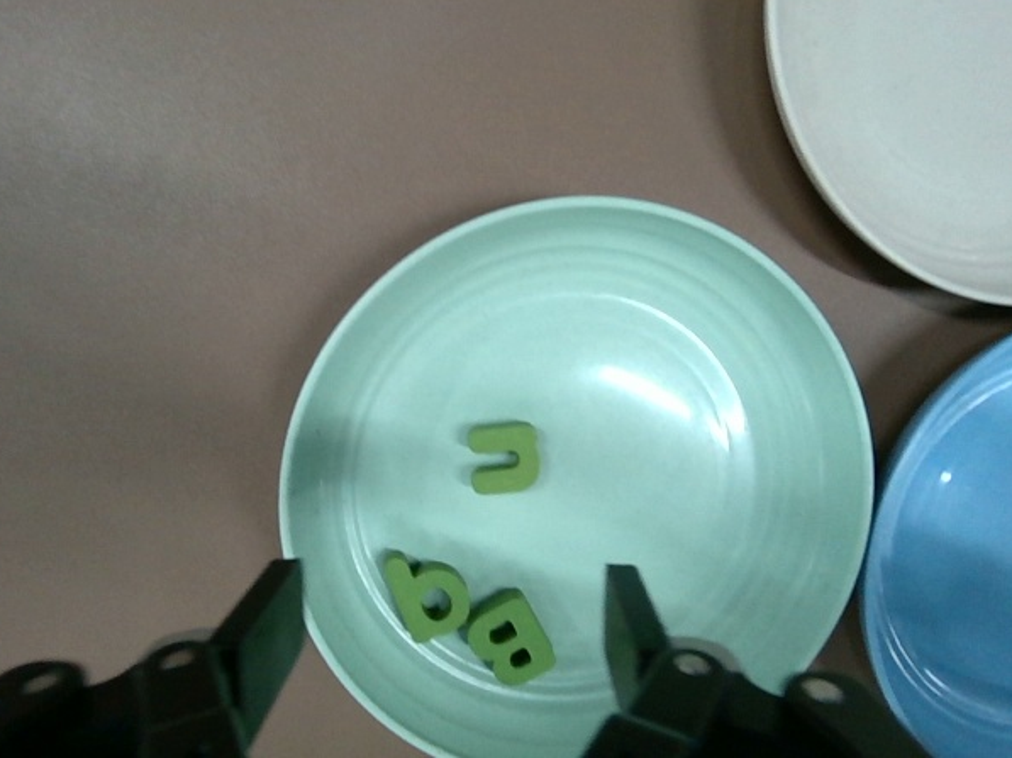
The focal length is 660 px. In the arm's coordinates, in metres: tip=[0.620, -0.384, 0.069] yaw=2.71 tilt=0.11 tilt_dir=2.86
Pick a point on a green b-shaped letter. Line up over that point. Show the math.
Green b-shaped letter: at (507, 638)
Where the gripper would land: (445, 520)
Offset right in the image ~ 0.020 m
Offset up in the image ~ -0.043 m
Image right, in the arm's axes = (cos(yaw), sin(yaw)) = (cos(2.71), sin(2.71)) = (-0.908, 0.418)
Image up, in the arm's axes = (-sin(yaw), cos(yaw)) = (-0.418, -0.908)
Move = offset right * image right + offset up * image up = 0.020 * (-0.908, 0.418) + (-0.043) * (-0.418, -0.908) = (0.000, 0.047) m
New position = tip + move = (0.620, -0.384) + (0.000, 0.047) = (0.620, -0.337) m
Length of the move = sqrt(0.000**2 + 0.047**2) = 0.047 m
Lined up to begin with (within 0.02 m)? 0.047 >= 0.02, so no
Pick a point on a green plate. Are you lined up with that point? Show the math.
Green plate: at (683, 385)
Where the gripper would land: (445, 520)
Offset right in the image ~ 0.087 m
Offset up in the image ~ 0.045 m
Image right, in the arm's axes = (cos(yaw), sin(yaw)) = (cos(2.71), sin(2.71)) = (-0.908, 0.418)
Image up, in the arm's axes = (-sin(yaw), cos(yaw)) = (-0.418, -0.908)
Move = offset right * image right + offset up * image up = 0.087 * (-0.908, 0.418) + 0.045 * (-0.418, -0.908) = (-0.098, -0.004) m
New position = tip + move = (0.620, -0.384) + (-0.098, -0.004) = (0.522, -0.388) m
Length of the move = sqrt((-0.098)**2 + (-0.004)**2) = 0.098 m
Lined up (within 0.02 m)? 0.098 >= 0.02, so no
